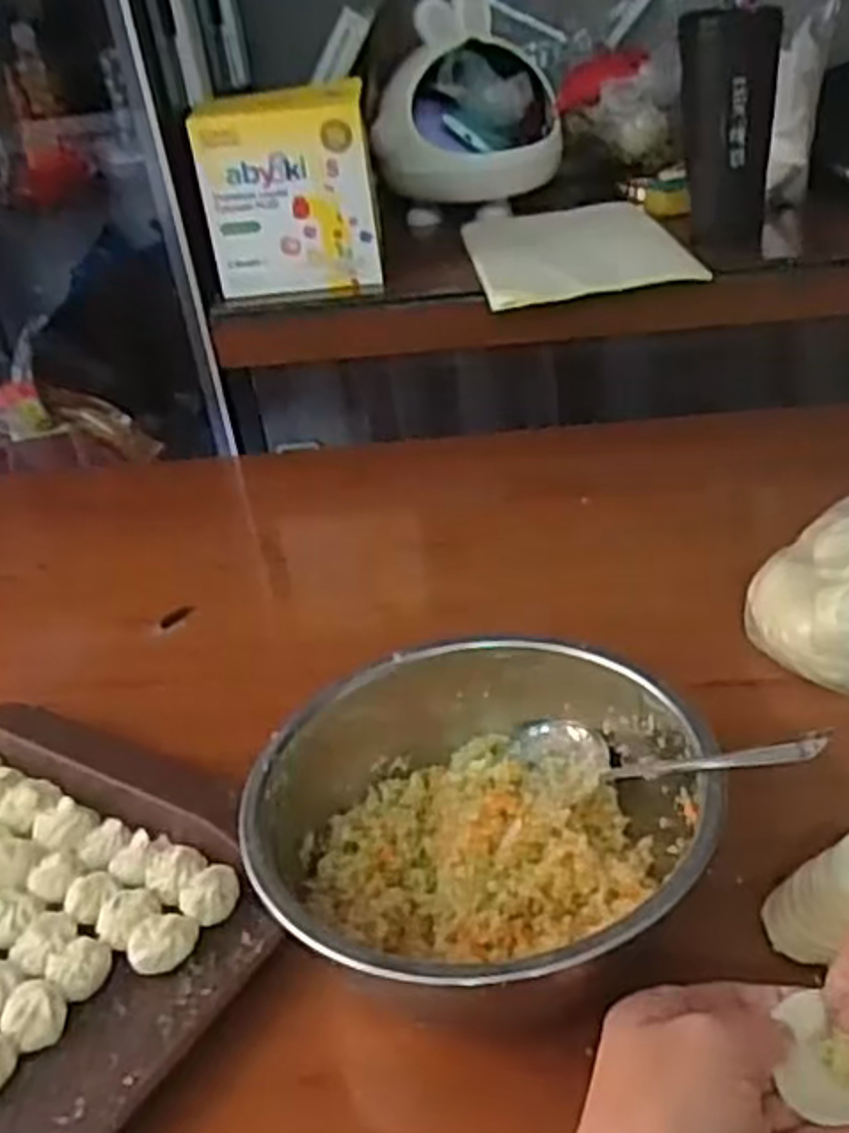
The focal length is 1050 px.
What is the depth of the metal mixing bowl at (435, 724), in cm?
44.4
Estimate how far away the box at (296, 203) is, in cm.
88.0
